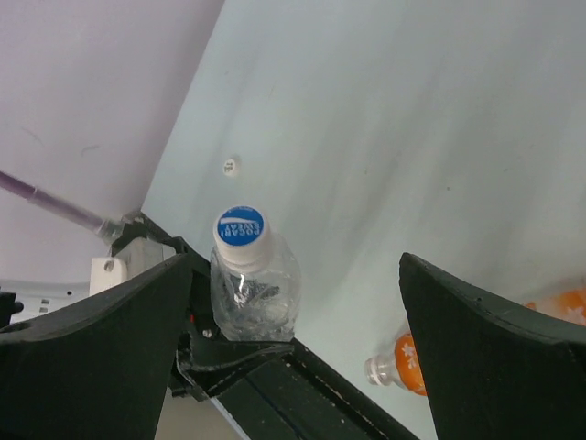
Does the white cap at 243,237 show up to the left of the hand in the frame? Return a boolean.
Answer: True
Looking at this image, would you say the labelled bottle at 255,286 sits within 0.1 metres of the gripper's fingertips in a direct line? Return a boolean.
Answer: True
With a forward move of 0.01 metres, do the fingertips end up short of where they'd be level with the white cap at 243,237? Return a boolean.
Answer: True
